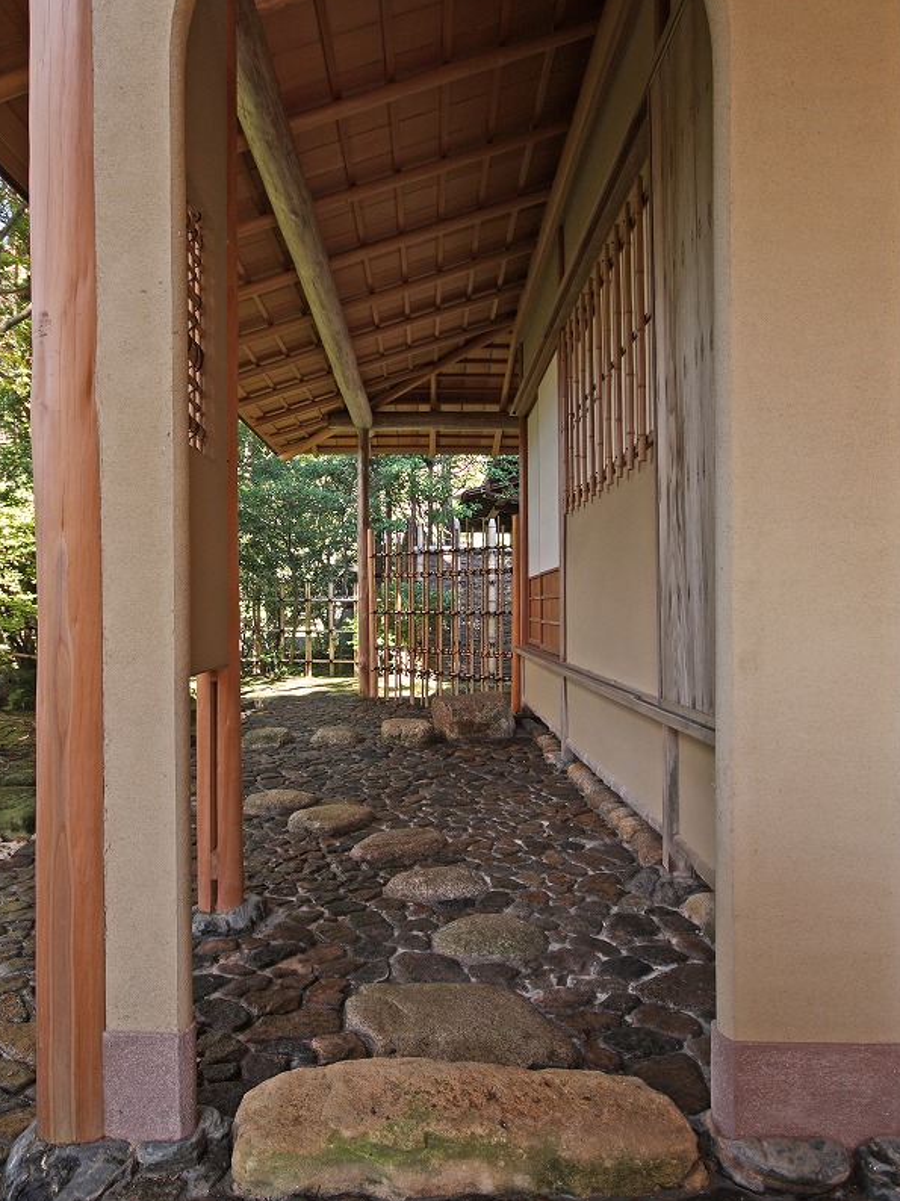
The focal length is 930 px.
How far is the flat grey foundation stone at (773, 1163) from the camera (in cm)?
208.0
